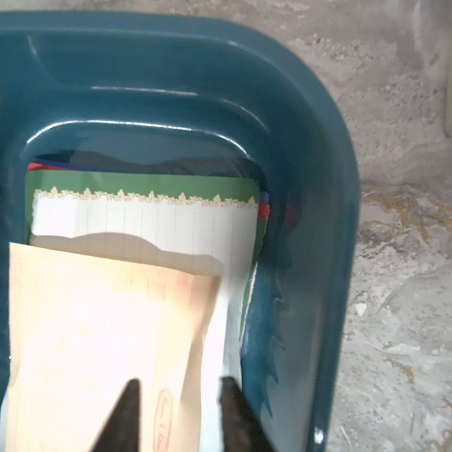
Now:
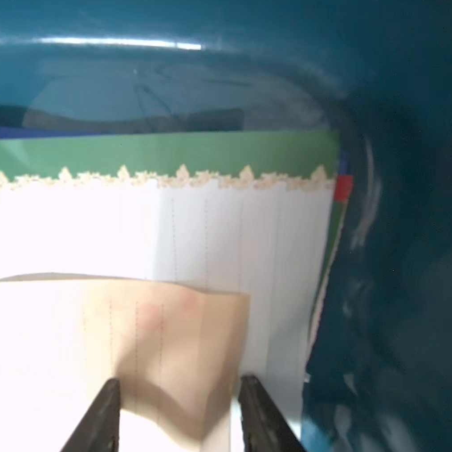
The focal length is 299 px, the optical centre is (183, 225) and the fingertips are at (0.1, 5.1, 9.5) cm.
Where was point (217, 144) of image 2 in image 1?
[201, 182]
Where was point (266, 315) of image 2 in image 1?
[226, 283]
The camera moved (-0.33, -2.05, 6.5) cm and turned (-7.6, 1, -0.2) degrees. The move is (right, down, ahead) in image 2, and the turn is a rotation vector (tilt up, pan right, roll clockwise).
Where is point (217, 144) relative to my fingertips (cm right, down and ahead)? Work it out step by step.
In image 1: (201, 182)
Lens distortion: small
Corrected for the turn = (201, 182) rotated by (7.6, -1, 0.2) degrees = (196, 141)
Parallax in x = 196 - 217 = -21 px
Pixels from centre = 196 - 183 = 13 px
Depth = (focal length * move right - pixels from centre * move ahead) / parallax = (299 * (-0.33) - 13 * 6.5) / (-21) = (-98.67 - 84.5) / (-21) = -183.17 / (-21) = 8.7 cm
Right of the camera ~ 1.0 cm
Down from the camera ~ -2.2 cm
Offset = (right, down, depth) - fingertips = (1.0, -2.2, 8.7) - (0.1, 5.1, 9.5) = (0.9, -7.3, -0.8) cm
Between the fingers? no
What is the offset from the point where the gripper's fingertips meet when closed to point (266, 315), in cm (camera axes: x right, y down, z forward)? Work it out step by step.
In image 1: (226, 283)
Lens distortion: small
Corrected for the turn = (226, 283) rotated by (7.6, -1, 0.2) degrees = (220, 243)
Parallax in y = 243 - 315 = -72 px
Pixels from centre = 243 - 225 = 18 px
Depth = (focal length * move down - pixels from centre * move ahead) / parallax = (299 * (-2.05) - 18 * 6.5) / (-72) = (-612.95 - 117) / (-72) = -729.95 / (-72) = 10.1 cm
Right of the camera ~ 2.8 cm
Down from the camera ~ 2.8 cm
Offset = (right, down, depth) - fingertips = (2.8, 2.8, 10.1) - (0.1, 5.1, 9.5) = (2.7, -2.3, 0.6) cm
Between the fingers? no
